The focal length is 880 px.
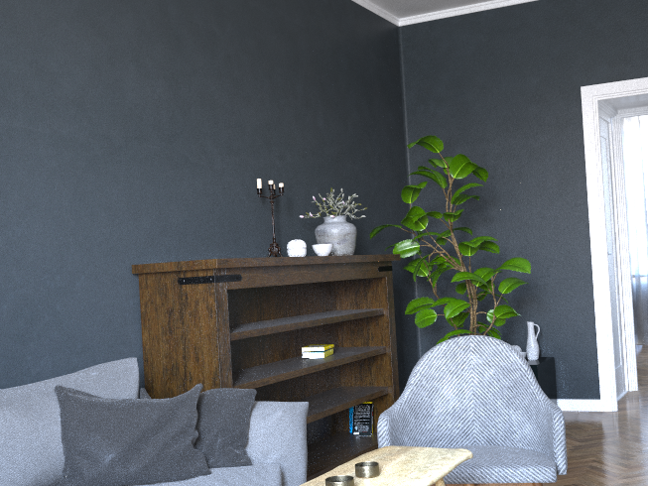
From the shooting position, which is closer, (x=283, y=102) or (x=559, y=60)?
(x=283, y=102)

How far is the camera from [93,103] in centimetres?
378

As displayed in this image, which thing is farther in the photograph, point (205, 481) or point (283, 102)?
point (283, 102)

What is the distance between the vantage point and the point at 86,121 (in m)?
3.73

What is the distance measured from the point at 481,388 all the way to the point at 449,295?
11.0 ft

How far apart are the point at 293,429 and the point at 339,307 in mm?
2217

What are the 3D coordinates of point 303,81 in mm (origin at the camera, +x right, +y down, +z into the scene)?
(-125, -984, 5402)

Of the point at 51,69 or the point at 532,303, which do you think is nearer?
the point at 51,69

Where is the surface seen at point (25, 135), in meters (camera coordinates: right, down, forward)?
(-1.14, -0.41, 3.44)

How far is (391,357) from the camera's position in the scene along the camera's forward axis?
5249 mm

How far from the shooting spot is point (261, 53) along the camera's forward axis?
500 centimetres

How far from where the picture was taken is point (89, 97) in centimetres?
376

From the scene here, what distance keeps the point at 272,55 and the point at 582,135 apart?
2.38 meters

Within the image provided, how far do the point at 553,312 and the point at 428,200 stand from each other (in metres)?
1.27

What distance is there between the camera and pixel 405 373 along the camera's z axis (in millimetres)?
6475

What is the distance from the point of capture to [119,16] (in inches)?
156

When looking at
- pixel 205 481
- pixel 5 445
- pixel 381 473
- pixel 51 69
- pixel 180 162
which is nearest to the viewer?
pixel 381 473

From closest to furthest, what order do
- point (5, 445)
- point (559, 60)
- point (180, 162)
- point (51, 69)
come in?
point (5, 445) → point (51, 69) → point (180, 162) → point (559, 60)

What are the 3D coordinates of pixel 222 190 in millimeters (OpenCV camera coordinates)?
(-519, -268, 4568)

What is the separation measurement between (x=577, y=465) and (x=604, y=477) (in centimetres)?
29

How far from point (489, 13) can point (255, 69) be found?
234 centimetres

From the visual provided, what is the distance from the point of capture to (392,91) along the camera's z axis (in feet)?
21.7

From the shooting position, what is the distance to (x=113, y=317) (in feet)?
12.4
